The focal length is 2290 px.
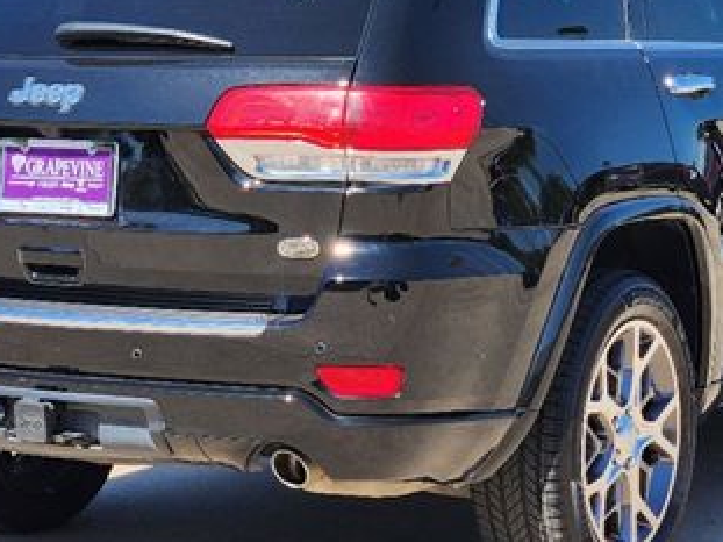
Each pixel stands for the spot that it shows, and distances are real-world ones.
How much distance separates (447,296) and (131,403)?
29.6 inches

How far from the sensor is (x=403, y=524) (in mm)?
6539

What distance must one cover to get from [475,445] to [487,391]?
0.12 metres

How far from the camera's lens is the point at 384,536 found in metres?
6.41

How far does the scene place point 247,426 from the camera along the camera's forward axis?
5070 mm

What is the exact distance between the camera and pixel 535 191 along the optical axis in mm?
5224

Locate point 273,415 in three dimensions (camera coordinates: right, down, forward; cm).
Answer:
(-19, 31, 505)

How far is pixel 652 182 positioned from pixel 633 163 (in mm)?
106

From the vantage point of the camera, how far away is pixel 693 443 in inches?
235

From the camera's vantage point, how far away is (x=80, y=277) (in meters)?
5.23

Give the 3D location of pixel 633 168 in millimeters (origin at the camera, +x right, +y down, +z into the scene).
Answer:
(665, -250, 5590)

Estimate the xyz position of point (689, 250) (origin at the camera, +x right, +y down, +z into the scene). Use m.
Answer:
(0.86, -0.05, 5.99)

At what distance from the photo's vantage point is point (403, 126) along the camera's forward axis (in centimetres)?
497

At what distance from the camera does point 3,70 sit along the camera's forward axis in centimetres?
539

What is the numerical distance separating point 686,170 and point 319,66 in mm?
1257

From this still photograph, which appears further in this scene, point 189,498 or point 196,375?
point 189,498

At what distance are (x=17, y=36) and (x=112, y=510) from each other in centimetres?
182

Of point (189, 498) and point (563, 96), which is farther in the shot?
point (189, 498)

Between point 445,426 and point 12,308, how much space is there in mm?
1047

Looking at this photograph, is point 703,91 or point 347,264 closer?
point 347,264

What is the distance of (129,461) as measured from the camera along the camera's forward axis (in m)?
5.34
